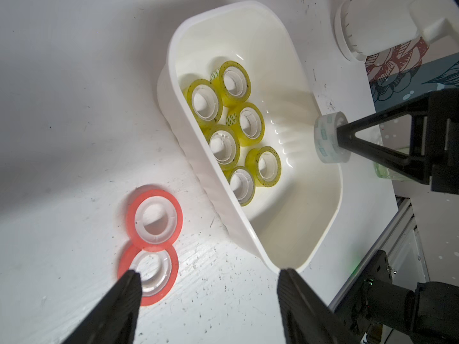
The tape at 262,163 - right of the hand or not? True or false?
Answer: True
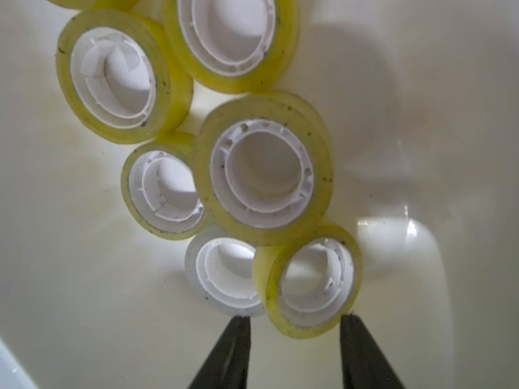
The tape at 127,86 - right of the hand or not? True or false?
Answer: False
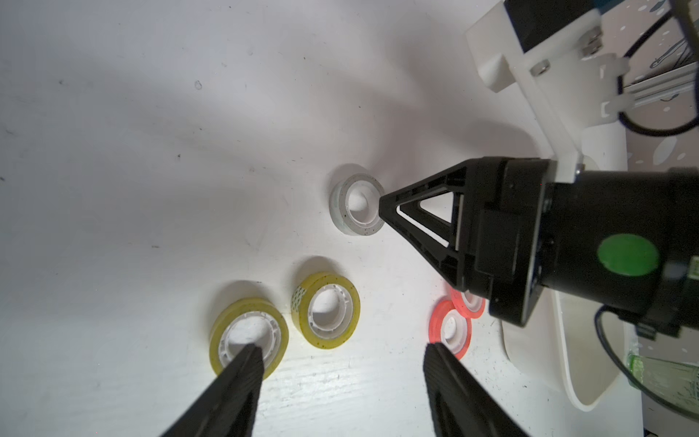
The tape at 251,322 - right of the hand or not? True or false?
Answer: False
